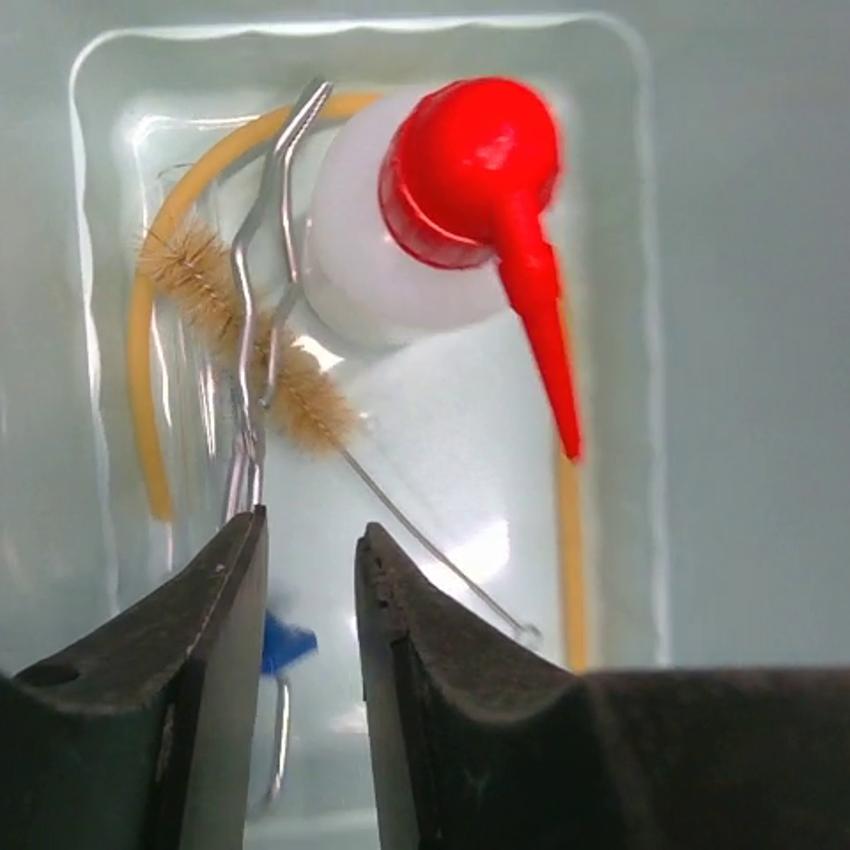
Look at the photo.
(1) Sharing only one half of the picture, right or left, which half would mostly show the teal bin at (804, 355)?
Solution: right
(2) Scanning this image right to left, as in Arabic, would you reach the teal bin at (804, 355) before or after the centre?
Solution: before
